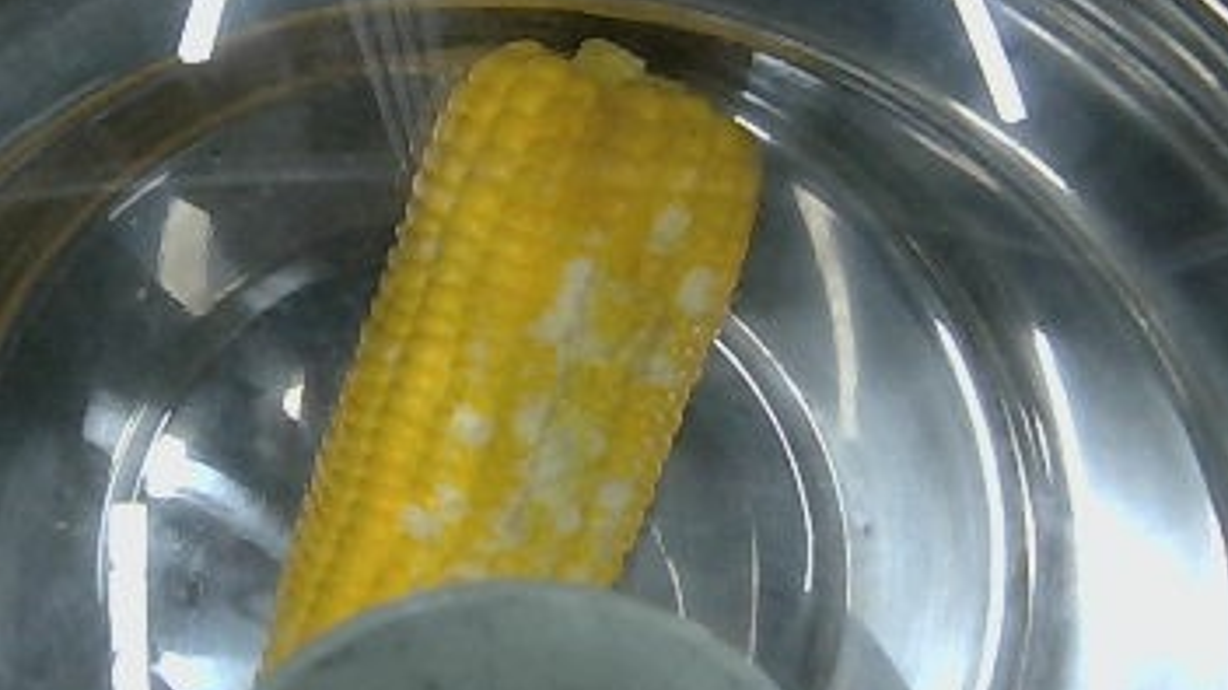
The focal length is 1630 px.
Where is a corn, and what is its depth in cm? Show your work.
Position in the image: (572, 243)
Edge pixels: (364, 325), (674, 435)
Size in pixels = sqrt((674 - 364)**2 + (435 - 325)**2) = 329 px
Real size ~ 5.0 cm
Distance from the camera = focal length * real size / size in pixels = 1630 * 5.0 / 329 = 24.8 cm
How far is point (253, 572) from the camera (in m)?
0.292
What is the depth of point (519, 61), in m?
0.235
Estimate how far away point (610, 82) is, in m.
0.233
